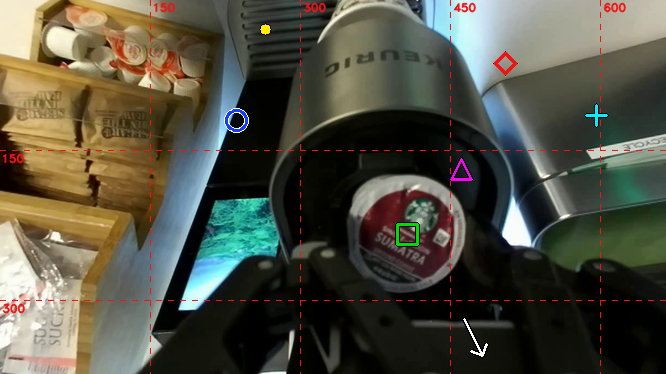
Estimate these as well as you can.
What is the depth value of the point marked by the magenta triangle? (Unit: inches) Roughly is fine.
about 7 inches

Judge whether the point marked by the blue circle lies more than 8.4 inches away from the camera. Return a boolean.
true

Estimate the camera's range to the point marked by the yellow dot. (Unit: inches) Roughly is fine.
about 15 inches

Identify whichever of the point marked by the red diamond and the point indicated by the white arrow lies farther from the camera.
the point marked by the red diamond

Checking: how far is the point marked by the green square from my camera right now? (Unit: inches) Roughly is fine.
about 6 inches

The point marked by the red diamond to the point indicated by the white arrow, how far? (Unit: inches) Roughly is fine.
about 17 inches

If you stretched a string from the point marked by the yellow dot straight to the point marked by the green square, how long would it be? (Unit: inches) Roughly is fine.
about 12 inches

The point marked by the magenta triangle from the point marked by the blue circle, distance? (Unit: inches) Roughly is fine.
about 10 inches

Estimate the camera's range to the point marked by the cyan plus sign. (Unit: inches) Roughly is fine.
about 15 inches

